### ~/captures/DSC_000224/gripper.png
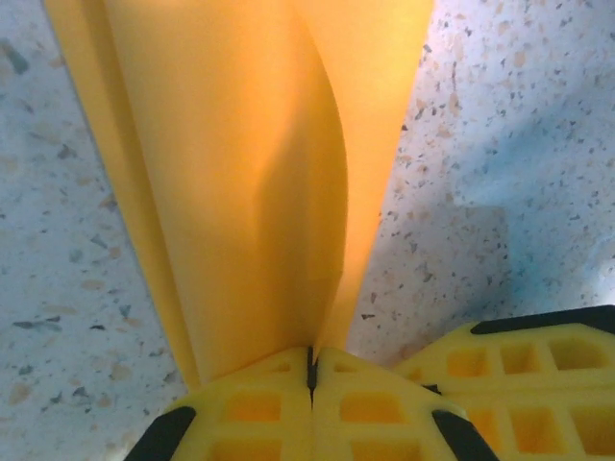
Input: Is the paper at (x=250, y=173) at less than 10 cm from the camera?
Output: yes
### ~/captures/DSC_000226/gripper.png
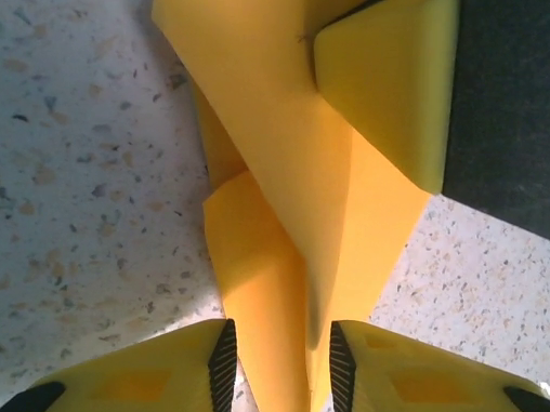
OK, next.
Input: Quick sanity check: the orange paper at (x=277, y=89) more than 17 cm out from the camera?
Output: no
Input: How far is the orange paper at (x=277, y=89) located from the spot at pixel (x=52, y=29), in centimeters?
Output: 4.5
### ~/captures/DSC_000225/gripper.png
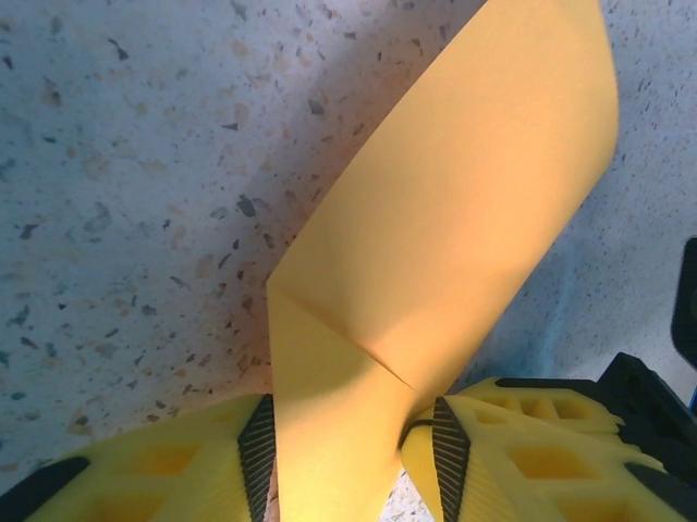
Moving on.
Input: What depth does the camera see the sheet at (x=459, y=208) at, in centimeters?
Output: 12.1
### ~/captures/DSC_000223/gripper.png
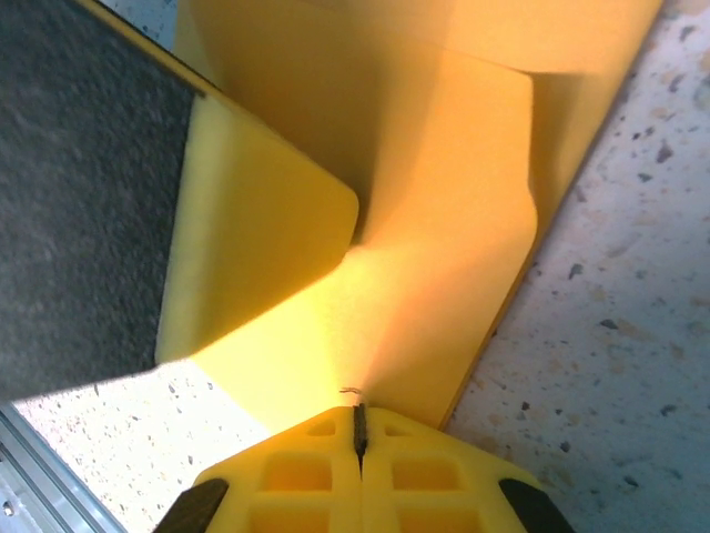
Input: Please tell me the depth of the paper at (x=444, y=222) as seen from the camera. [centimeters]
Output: 7.4
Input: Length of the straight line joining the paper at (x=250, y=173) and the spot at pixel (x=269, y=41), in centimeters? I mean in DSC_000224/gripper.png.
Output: 2.4
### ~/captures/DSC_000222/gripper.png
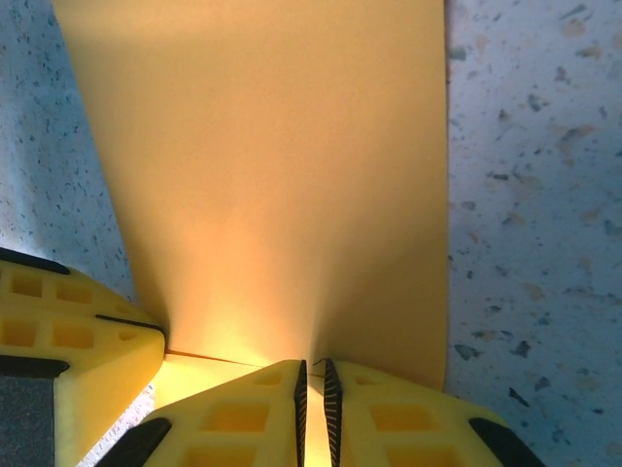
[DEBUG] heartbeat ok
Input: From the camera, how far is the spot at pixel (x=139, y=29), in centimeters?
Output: 9.9
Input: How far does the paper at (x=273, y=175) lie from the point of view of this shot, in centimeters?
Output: 8.8
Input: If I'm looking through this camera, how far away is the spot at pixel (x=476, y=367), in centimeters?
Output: 7.5
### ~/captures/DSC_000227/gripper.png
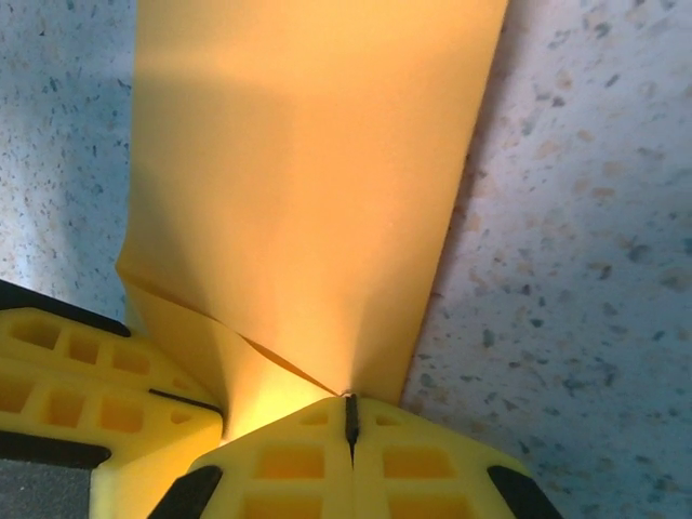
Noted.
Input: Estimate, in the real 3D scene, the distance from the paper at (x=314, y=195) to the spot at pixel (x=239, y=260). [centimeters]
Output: 2.9
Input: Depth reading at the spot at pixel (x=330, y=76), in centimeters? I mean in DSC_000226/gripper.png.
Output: 9.0
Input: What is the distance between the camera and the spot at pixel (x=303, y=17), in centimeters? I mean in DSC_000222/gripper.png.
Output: 7.5
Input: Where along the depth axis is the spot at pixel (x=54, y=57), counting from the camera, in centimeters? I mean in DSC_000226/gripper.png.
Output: 7.2
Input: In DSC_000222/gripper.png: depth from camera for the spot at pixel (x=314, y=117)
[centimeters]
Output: 7.9
